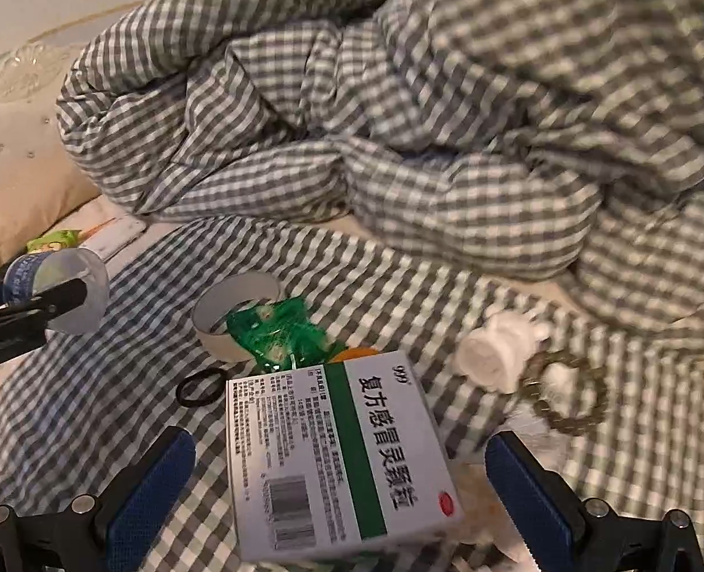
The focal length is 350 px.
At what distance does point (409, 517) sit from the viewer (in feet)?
0.303

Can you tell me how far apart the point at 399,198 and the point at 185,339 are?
0.231 metres

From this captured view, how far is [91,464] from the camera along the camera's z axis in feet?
0.621

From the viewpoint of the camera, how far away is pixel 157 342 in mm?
285

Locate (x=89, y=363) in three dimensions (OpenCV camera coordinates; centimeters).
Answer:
(-25.3, 6.6, 26.3)

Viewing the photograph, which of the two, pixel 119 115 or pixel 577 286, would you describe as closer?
pixel 577 286

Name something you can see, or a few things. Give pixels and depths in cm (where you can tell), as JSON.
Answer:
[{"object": "bead bracelet", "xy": [564, 397]}, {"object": "white plug", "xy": [498, 351], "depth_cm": 20.7}]

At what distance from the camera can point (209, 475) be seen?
182 mm

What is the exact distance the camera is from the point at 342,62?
1.005ft

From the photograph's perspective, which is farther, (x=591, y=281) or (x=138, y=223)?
(x=138, y=223)

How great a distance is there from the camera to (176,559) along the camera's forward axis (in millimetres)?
142

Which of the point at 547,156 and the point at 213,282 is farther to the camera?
the point at 213,282

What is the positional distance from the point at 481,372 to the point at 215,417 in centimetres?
18.5

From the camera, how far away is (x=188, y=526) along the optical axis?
0.517 feet

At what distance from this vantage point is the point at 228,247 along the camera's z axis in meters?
0.377

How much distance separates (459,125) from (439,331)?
0.178 meters

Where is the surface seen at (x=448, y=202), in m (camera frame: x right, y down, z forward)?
(0.086, -0.076, 0.302)

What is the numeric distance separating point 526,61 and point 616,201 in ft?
0.450
